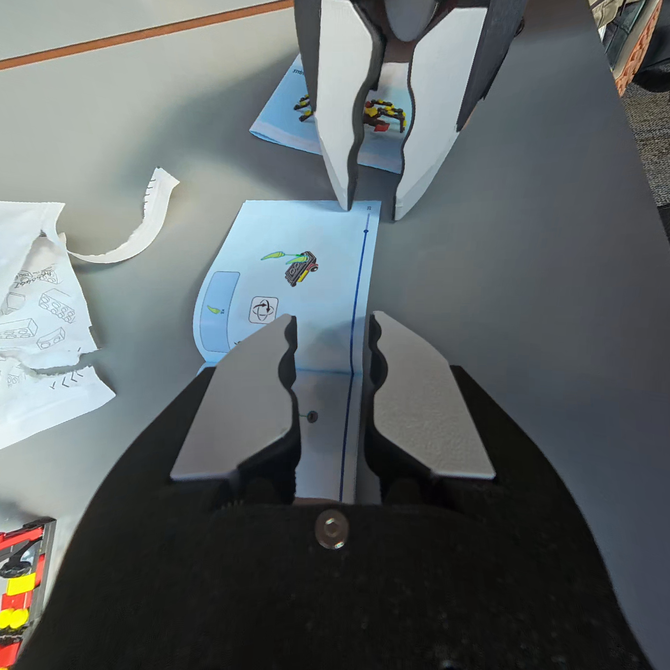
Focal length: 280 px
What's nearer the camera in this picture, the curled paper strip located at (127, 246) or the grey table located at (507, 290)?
the grey table
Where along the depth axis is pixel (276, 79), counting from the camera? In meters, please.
0.24 meters
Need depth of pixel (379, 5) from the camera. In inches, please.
5 inches
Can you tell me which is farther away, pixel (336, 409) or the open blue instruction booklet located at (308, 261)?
the open blue instruction booklet located at (308, 261)
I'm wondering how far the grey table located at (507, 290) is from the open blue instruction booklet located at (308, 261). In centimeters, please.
12 centimeters
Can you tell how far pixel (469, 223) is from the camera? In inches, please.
7 inches
